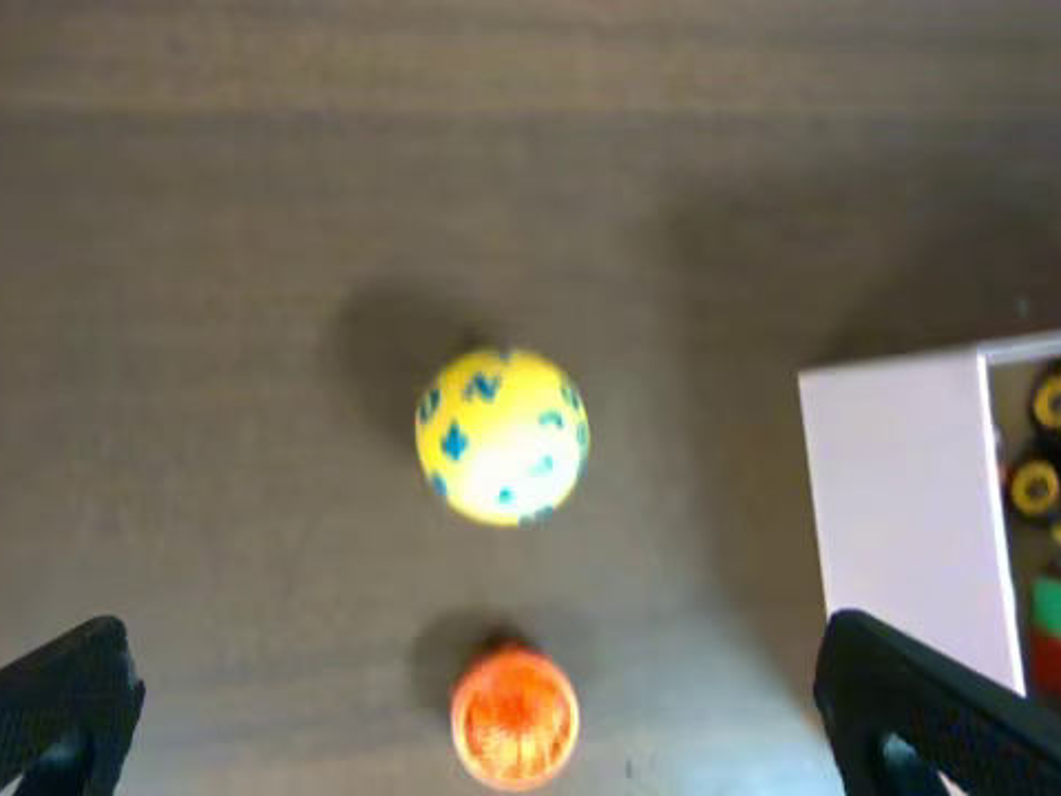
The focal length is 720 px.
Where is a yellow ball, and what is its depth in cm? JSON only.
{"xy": [498, 423], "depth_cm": 25.2}
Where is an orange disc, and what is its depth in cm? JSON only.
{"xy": [513, 697], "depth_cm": 28.7}
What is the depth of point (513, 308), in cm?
32.0
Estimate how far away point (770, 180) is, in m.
0.338
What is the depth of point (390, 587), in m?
0.308
